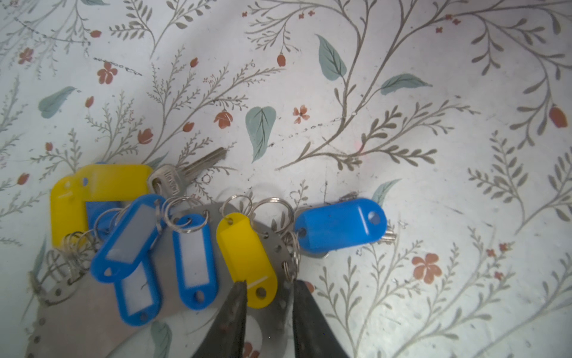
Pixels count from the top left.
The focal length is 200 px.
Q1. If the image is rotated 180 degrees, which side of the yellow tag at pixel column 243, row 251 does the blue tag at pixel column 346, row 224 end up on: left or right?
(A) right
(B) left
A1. (B) left

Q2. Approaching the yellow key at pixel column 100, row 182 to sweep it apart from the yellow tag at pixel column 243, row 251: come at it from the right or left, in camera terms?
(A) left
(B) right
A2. (B) right

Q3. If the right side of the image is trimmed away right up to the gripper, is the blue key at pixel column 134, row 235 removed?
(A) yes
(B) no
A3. (B) no

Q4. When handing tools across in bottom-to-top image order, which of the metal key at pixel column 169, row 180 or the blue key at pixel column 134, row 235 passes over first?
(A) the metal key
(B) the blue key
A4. (B) the blue key

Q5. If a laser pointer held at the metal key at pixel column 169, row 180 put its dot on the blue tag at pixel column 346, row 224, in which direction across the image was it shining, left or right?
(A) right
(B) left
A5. (A) right

